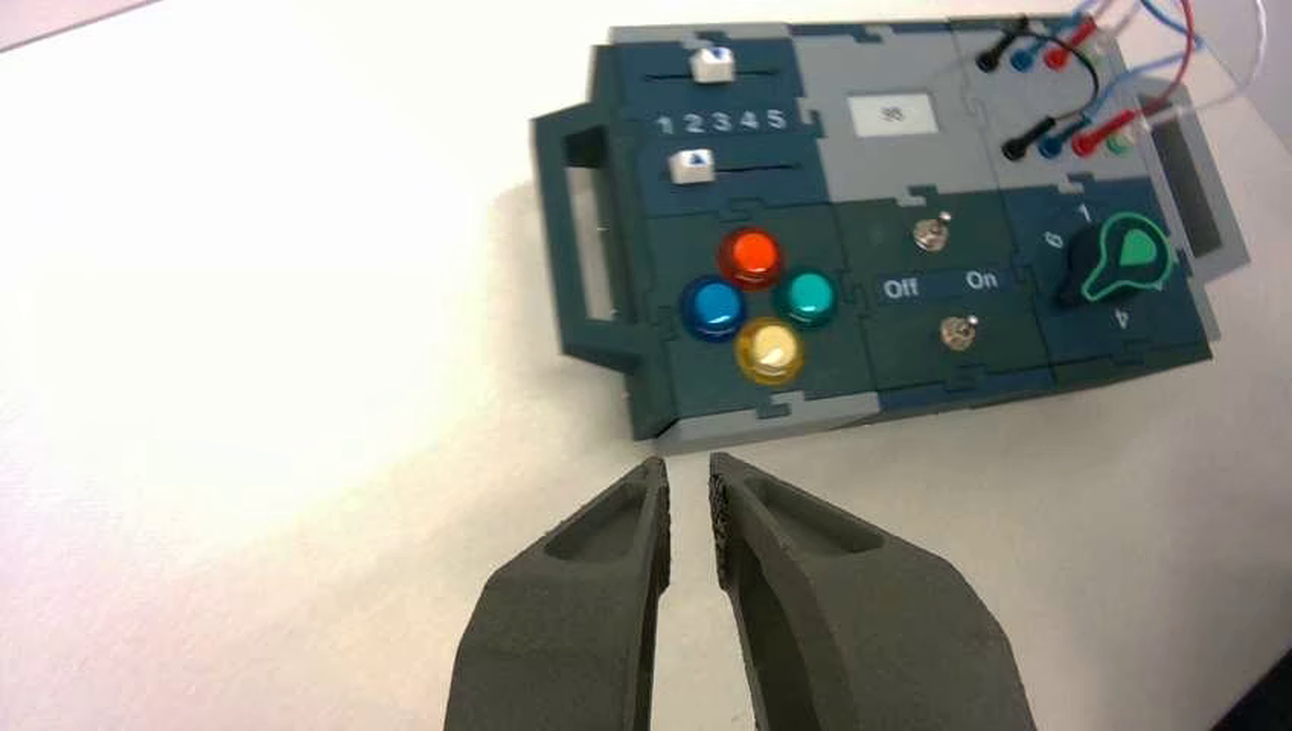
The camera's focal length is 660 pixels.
Input: Let's figure out how wide the green button at column 808, row 297 is. (in mm)
Output: 24 millimeters
